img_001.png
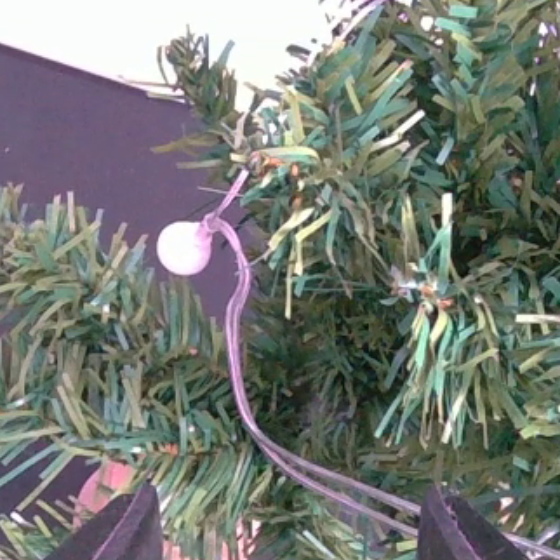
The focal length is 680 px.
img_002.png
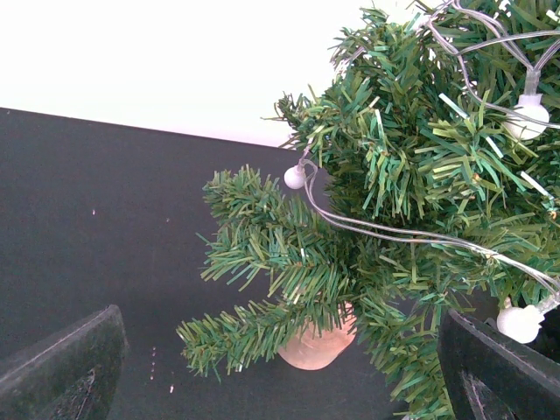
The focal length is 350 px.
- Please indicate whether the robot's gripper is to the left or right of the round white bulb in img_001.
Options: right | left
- right
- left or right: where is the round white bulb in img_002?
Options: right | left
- right
